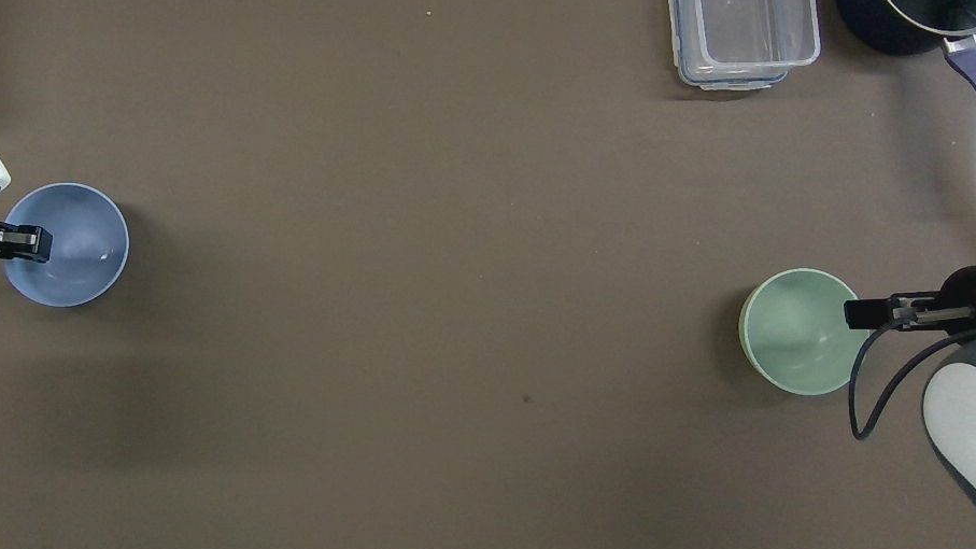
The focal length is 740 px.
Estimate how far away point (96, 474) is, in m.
0.82
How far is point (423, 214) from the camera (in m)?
0.86
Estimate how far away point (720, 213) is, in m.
0.86
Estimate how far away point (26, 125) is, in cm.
87.1
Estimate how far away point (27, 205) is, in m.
0.81
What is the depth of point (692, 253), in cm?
85.0
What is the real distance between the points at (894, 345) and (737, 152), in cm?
28.0
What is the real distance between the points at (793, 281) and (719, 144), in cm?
17.5
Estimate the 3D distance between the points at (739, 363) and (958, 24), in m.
0.47
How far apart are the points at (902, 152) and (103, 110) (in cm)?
94.2
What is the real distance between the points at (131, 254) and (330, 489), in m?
0.35
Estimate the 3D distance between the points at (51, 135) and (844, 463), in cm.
98.0
